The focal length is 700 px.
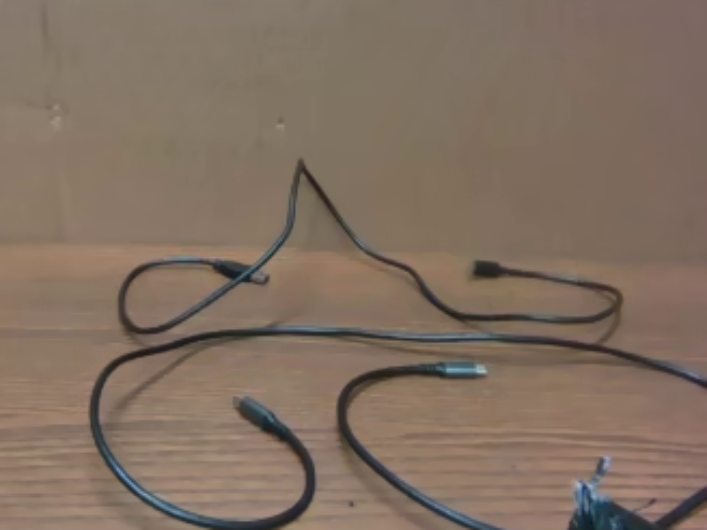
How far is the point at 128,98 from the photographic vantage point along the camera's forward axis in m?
0.562

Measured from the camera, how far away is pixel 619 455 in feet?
1.353

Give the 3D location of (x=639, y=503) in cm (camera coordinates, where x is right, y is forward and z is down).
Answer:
(14.0, 37.8, 11.9)

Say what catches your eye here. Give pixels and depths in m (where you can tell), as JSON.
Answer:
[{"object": "brown cardboard wall", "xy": [233, 65], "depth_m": 0.563}, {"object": "cables", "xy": [462, 369]}]

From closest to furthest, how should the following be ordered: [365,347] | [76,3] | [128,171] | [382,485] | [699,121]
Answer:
[382,485] → [365,347] → [76,3] → [128,171] → [699,121]

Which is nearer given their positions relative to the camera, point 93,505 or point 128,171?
point 93,505

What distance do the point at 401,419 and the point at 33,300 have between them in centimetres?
28.9

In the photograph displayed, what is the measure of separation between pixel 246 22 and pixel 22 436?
358mm

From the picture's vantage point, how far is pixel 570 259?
655 millimetres

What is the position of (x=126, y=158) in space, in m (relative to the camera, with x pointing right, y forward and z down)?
(-0.196, 0.581, -0.093)

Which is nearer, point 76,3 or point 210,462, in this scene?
point 210,462

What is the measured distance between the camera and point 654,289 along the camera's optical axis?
24.13 inches

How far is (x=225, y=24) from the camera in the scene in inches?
21.66

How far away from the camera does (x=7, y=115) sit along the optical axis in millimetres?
555

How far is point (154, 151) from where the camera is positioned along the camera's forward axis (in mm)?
583

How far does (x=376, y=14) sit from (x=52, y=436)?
39.5 cm

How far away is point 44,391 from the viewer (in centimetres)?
40.3

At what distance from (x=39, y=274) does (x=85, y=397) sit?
0.182 metres
